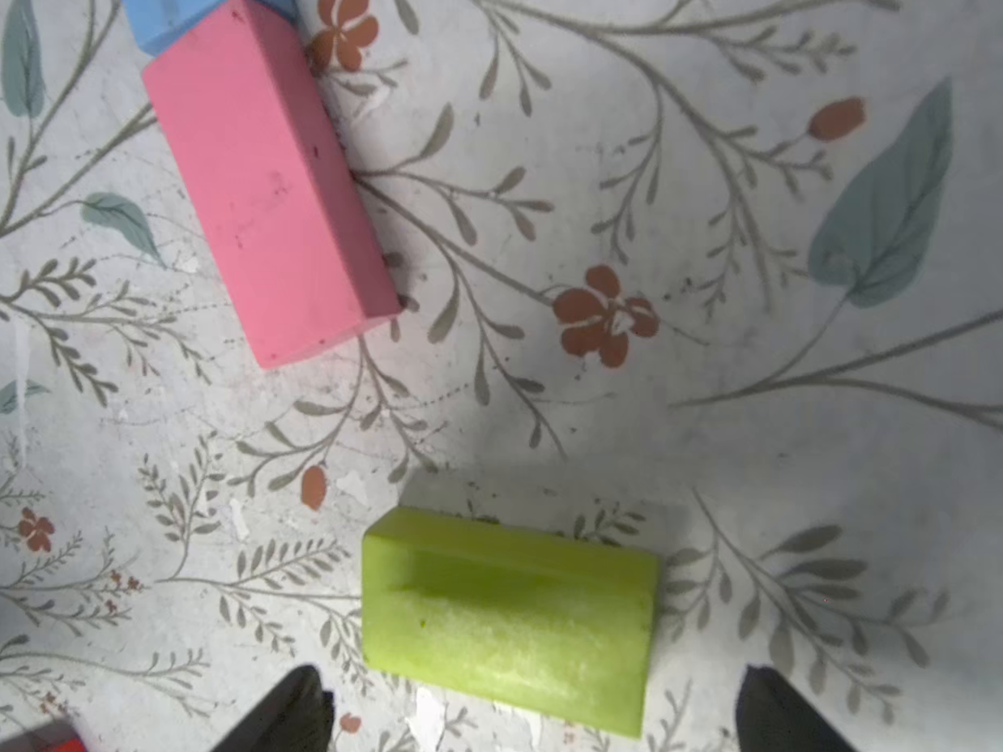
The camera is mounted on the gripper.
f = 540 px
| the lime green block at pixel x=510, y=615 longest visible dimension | 6cm |
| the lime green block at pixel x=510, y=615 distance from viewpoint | 11cm |
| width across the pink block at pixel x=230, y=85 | 3cm |
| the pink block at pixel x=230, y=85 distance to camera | 10cm |
